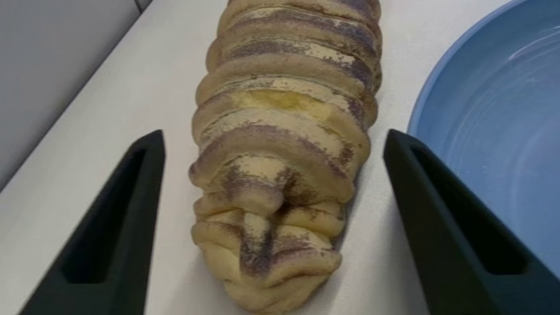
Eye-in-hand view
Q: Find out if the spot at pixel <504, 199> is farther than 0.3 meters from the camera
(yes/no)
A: no
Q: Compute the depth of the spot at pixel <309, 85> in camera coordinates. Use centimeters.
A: I'd estimate 16.2 centimeters.
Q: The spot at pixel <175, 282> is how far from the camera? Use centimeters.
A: It's about 17.2 centimeters away.
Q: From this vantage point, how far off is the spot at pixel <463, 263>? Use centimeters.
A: Roughly 8.9 centimeters.
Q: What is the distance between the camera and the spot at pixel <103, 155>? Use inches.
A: Approximately 8.2 inches.
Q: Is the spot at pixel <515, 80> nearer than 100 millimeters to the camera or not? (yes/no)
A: no
